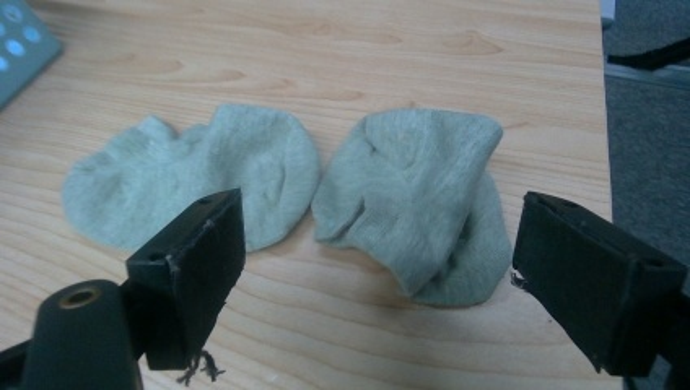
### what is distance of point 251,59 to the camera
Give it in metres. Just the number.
0.250

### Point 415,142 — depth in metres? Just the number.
0.166

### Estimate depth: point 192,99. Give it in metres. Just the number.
0.233

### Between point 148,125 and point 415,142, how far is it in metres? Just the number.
0.156

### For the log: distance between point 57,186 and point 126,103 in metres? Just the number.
0.068

